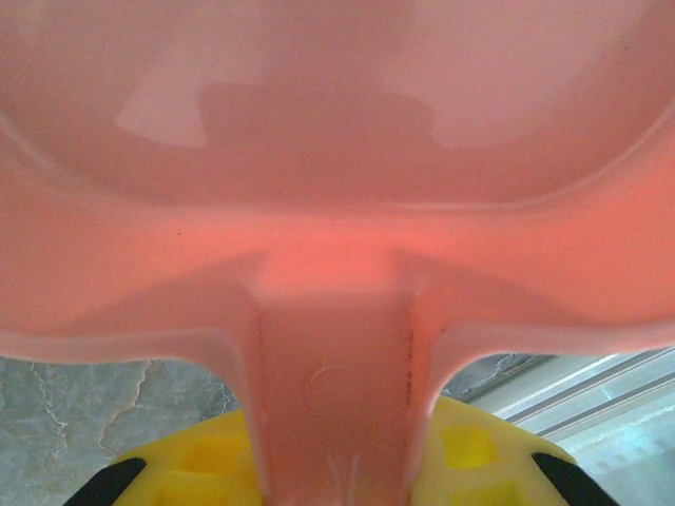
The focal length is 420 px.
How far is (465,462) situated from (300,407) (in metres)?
0.03

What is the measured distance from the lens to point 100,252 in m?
0.07

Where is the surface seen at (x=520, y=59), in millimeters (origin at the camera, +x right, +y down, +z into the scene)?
(31, -32, 68)

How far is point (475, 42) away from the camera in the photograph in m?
0.07

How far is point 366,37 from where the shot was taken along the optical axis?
6.6 centimetres

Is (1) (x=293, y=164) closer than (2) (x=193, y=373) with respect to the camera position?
Yes

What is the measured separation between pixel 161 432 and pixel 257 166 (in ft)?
0.47

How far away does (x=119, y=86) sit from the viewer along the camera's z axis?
0.07 meters

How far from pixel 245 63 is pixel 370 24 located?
21mm

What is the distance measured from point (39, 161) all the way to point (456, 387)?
15.8 cm

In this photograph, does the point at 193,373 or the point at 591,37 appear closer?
the point at 591,37

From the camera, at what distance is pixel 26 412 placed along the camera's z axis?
0.15 meters

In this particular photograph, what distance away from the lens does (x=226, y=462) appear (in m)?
0.07

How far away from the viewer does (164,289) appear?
6.1 cm

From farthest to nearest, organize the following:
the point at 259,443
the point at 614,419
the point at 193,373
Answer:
the point at 614,419, the point at 193,373, the point at 259,443

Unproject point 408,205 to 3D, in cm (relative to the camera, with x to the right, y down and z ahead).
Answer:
(1.4, -0.9, 7.6)

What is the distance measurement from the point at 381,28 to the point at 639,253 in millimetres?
54

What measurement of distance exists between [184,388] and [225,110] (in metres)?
0.11

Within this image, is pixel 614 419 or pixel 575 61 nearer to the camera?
pixel 575 61

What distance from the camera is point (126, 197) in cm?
7.5

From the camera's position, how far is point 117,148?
2.89 inches

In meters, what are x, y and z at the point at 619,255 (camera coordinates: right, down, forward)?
(0.045, 0.000, 0.065)

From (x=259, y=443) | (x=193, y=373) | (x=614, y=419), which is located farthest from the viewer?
(x=614, y=419)
